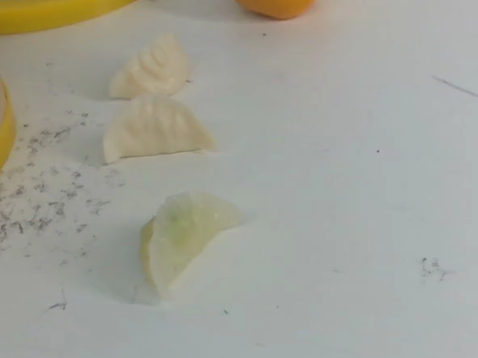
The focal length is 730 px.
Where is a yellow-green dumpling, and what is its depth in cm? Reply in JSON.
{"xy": [179, 232], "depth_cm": 31.7}
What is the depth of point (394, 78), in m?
0.419
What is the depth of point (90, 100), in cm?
44.5
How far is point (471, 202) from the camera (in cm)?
33.0
